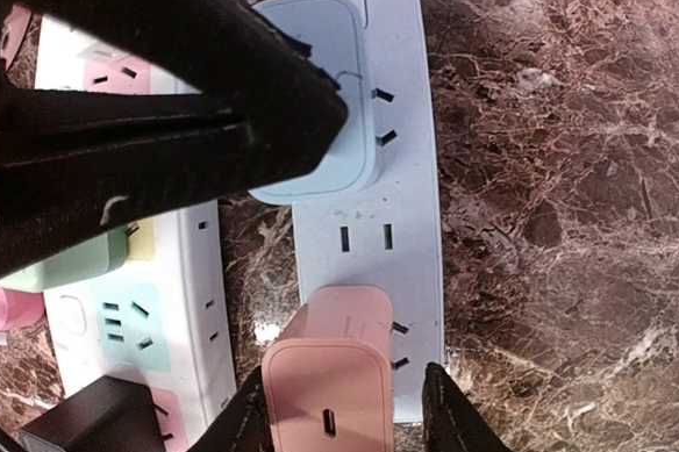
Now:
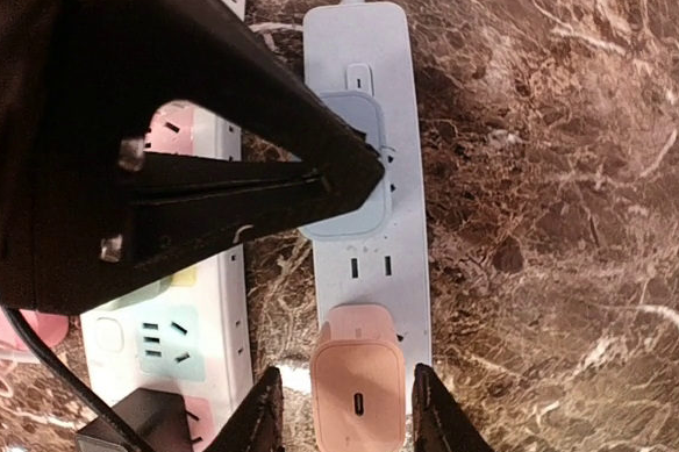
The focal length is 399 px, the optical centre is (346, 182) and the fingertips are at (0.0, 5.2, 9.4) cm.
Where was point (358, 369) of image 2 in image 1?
[328, 378]
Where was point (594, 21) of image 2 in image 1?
out of view
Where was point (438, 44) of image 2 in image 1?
out of view
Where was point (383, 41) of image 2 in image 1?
out of view
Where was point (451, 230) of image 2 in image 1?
[472, 192]
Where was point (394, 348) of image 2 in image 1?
[375, 351]
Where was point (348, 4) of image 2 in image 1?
out of view
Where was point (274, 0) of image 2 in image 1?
out of view
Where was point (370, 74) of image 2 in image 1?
out of view
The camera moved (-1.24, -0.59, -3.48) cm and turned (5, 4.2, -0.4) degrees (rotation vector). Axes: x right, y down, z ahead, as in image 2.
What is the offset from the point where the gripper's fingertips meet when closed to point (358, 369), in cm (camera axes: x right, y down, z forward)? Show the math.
Match in image 1: (328, 378)
Lens distortion: noticeable, but triangulation still works here
With the camera's turn undone = (328, 378) rotated by (-5, -4.2, 0.4) degrees = (295, 424)
Parallax in x = 295 − 358 = -63 px
Pixels from centre = 295 − 346 = -51 px
Depth = (focal length × move right − pixels from centre × move ahead) ÷ parallax = (399 × (-1.24) − (-51) × (-3.48)) ÷ (-63) = (-494.76 − 177.48) ÷ (-63) = -672.24 ÷ (-63) = 10.7 cm
Right of the camera ≈ 0.3 cm
Down from the camera ≈ 5.4 cm
Offset = (right, down, depth) − fingertips = (0.3, 5.4, 10.7) − (0.0, 5.2, 9.4) = (0.3, 0.2, 1.3) cm
Between the fingers? maybe
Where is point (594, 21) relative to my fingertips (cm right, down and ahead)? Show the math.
Match in image 1: out of view, so can't triangulate
Estimated depth ≈ 18.0 cm
Right of the camera ≈ 13.8 cm
Down from the camera ≈ -8.9 cm
Offset = (right, down, depth) − fingertips = (13.8, -8.9, 18.0) − (0.0, 5.2, 9.4) = (13.8, -14.1, 8.6) cm
Between the fingers? no
